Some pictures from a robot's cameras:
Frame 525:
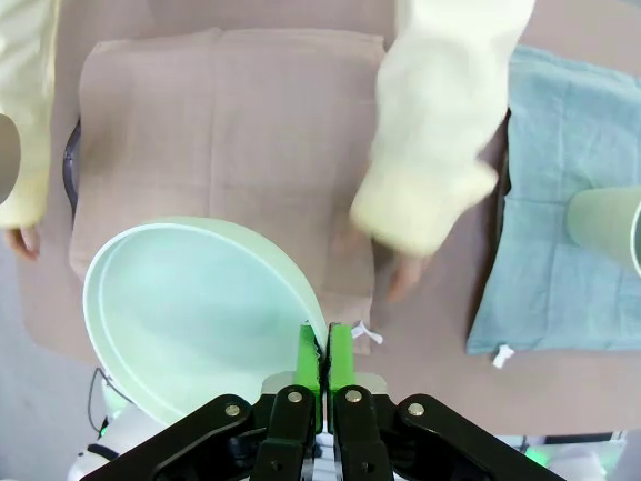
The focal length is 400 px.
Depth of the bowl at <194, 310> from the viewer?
17.4 centimeters
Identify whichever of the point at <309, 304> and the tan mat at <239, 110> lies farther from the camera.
The tan mat at <239, 110>
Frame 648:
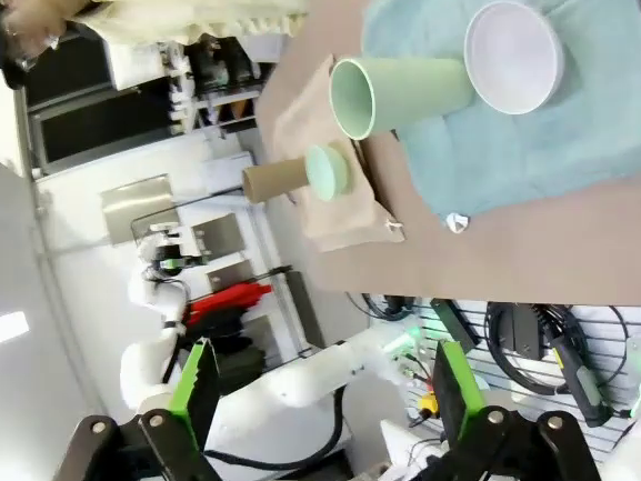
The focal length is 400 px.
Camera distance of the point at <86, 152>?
365.8 centimeters
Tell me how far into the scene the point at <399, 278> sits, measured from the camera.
76.4 centimeters
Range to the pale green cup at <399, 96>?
38.7 centimeters
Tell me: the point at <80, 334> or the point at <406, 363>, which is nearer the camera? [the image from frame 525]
The point at <406, 363>
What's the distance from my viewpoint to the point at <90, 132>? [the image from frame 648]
366.6 centimeters
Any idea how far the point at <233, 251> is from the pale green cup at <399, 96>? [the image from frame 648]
396.0 centimeters
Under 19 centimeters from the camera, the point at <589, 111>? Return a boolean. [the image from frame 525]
False
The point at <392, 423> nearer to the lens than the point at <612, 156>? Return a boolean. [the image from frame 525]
True
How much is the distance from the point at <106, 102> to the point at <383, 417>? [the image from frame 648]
414.5 centimeters
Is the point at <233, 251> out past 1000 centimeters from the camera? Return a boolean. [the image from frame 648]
False
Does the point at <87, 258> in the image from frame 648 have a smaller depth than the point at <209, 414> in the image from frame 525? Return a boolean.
False
